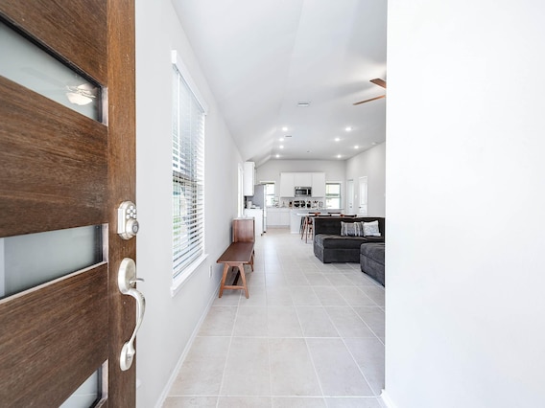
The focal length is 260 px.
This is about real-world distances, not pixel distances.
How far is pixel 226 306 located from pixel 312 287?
1.31 meters

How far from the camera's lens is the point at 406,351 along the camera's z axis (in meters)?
1.43

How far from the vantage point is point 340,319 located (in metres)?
2.76

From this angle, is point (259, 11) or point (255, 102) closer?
point (259, 11)

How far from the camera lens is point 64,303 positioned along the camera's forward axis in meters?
0.50

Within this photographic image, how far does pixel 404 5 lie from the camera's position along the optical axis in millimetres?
1438

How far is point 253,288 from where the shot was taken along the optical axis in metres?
3.62

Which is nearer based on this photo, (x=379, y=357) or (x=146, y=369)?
(x=146, y=369)

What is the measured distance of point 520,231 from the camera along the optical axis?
0.86m

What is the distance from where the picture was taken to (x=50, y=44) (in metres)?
0.47

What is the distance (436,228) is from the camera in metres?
1.22

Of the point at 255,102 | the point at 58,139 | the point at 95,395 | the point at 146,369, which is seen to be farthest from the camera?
the point at 255,102

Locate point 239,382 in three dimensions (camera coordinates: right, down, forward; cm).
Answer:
(-23, 122, 177)

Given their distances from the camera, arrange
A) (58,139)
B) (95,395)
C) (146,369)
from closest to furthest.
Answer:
(58,139) < (95,395) < (146,369)

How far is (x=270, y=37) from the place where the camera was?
2.55 meters

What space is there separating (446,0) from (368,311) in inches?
109

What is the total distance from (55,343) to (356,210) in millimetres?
10580

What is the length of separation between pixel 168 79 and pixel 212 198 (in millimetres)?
1708

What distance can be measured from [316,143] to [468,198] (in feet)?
24.6

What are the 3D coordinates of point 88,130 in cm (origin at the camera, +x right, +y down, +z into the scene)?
(-41, -16, 56)

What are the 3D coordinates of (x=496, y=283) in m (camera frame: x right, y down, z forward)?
(0.76, 0.27, 0.92)

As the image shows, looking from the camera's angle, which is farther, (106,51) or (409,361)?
(409,361)

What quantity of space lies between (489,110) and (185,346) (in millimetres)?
2328
